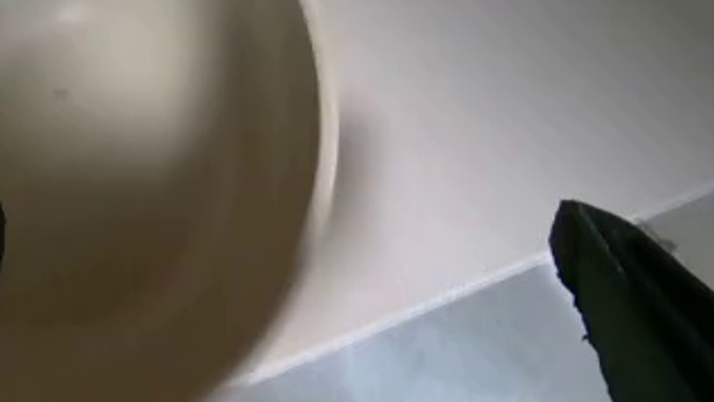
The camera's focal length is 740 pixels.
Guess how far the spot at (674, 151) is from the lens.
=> 8.5 in
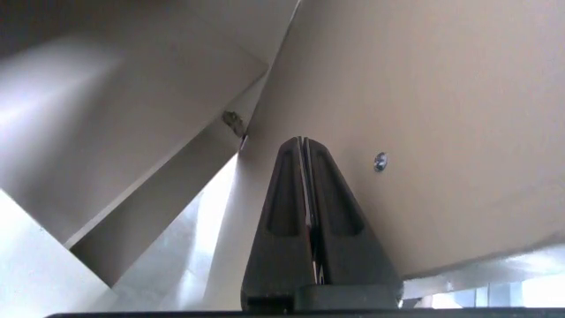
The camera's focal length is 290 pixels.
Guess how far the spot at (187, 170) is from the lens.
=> 24.2 in
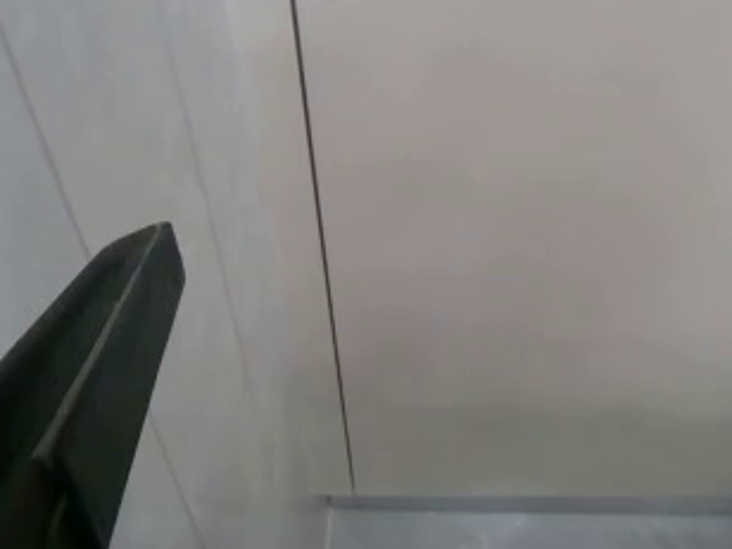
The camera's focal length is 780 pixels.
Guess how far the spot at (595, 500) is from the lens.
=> 27.9 in
